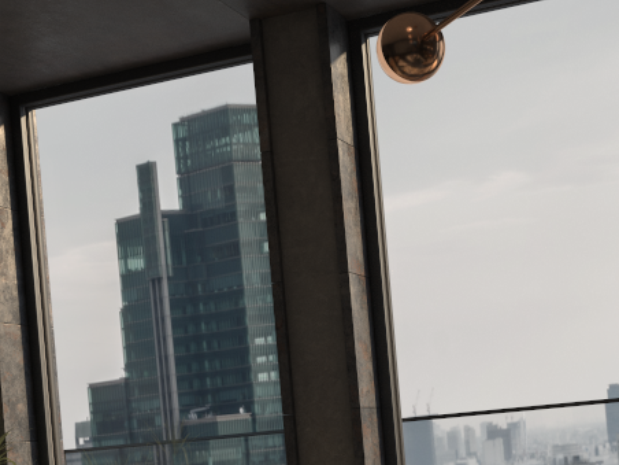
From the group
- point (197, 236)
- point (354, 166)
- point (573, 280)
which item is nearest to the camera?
point (573, 280)

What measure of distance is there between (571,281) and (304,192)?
126cm

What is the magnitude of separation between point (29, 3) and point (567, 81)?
7.62ft

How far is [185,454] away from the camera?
5959mm

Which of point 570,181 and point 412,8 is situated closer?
point 570,181

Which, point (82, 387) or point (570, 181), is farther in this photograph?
point (82, 387)

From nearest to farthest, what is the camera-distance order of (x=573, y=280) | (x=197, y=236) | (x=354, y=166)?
(x=573, y=280)
(x=354, y=166)
(x=197, y=236)

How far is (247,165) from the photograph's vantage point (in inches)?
237

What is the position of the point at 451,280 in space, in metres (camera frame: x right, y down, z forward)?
(0.64, 0.22, 5.52)

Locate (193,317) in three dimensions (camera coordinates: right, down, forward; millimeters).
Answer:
(-572, 421, 6036)

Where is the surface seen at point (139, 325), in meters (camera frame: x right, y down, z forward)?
(-0.86, 0.47, 6.16)

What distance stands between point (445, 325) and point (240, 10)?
5.49ft

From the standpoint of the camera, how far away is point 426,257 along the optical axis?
18.3 ft

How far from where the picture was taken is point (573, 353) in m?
5.24

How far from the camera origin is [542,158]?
5.42 metres

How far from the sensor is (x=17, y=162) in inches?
257

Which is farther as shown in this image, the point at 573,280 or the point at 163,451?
the point at 163,451

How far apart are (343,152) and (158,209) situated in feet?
3.73

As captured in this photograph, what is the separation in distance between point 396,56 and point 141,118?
3.10 meters

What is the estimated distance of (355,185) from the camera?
5637mm

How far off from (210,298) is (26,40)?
1.43 metres

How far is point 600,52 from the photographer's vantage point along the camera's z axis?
5.38 metres

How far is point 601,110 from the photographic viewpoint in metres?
5.34
